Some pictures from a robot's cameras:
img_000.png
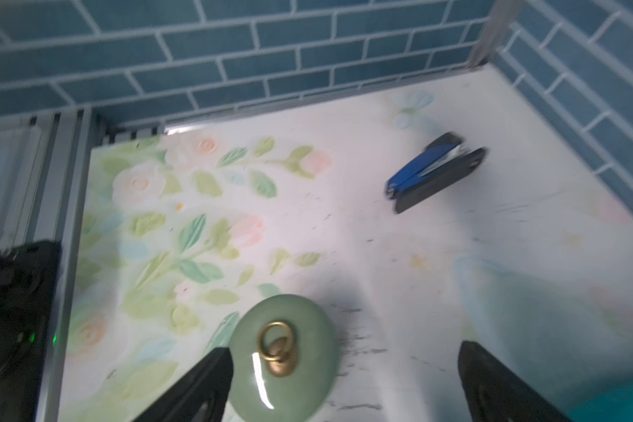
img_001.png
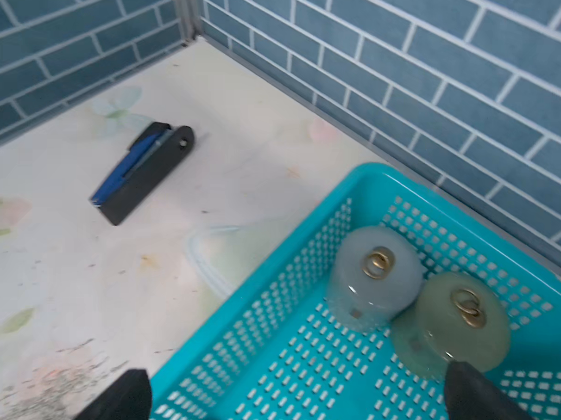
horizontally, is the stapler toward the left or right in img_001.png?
left
